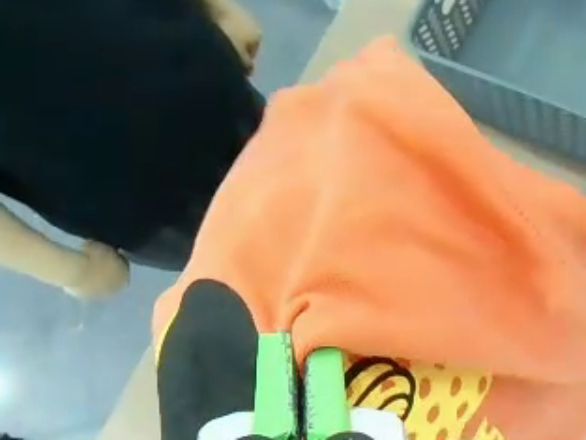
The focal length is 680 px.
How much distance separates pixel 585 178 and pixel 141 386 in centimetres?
51.5

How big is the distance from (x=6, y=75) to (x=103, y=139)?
14.6 cm

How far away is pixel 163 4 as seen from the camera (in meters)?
0.72

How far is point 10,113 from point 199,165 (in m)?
0.27

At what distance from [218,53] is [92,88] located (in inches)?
8.21

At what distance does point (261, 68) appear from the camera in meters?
1.88

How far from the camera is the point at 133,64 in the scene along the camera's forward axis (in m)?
0.70

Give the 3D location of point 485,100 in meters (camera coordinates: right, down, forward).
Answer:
(0.181, -0.110, 0.610)

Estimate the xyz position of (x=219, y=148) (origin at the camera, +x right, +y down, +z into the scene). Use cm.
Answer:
(-9.2, -8.9, 84.8)

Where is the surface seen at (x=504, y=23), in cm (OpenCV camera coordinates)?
(23.0, -21.0, 68.9)

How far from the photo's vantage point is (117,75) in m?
0.68

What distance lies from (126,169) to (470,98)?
1.257 feet

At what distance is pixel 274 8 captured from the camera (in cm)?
192.5

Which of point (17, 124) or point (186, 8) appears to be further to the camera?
point (186, 8)

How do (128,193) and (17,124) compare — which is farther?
(128,193)

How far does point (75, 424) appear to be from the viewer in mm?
1742

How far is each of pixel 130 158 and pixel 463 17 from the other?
39.7cm

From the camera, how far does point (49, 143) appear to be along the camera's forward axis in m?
0.66

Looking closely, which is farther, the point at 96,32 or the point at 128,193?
the point at 128,193

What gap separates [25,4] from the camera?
0.57m

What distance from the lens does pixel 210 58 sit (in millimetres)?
805
